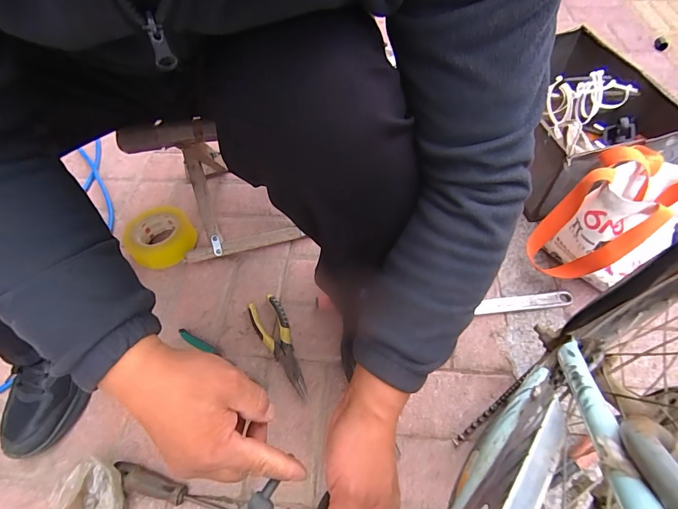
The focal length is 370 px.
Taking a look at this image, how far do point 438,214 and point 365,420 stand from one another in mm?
187

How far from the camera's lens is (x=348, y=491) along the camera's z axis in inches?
11.02

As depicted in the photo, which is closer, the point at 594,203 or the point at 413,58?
the point at 413,58

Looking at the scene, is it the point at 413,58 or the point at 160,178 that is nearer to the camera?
the point at 413,58

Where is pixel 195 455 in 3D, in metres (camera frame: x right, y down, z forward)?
(-0.106, 0.148, 0.273)

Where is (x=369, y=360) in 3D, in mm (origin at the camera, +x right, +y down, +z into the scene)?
(27, 94, 329)

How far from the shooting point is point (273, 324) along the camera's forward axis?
654 millimetres

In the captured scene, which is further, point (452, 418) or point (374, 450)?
point (452, 418)

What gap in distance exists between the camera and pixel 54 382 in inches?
21.24

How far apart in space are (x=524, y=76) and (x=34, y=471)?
768 millimetres

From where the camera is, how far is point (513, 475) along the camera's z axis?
0.746 ft

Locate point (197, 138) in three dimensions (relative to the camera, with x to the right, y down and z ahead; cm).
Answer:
(-20.2, -16.5, 52.6)

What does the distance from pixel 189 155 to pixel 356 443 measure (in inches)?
22.78

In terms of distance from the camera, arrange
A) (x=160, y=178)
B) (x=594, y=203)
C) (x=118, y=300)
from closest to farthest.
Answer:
(x=118, y=300)
(x=594, y=203)
(x=160, y=178)

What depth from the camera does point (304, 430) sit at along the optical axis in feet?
1.78

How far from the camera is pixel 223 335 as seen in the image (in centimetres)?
63.8

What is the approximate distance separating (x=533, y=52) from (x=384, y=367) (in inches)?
10.29

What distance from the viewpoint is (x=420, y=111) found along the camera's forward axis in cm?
27.4

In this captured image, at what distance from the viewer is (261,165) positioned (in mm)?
274

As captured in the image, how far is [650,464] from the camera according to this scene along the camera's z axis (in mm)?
161

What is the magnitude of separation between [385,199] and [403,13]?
0.13 meters

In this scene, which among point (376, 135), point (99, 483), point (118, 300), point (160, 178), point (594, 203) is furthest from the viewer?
point (160, 178)

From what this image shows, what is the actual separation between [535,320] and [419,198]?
44.2 centimetres
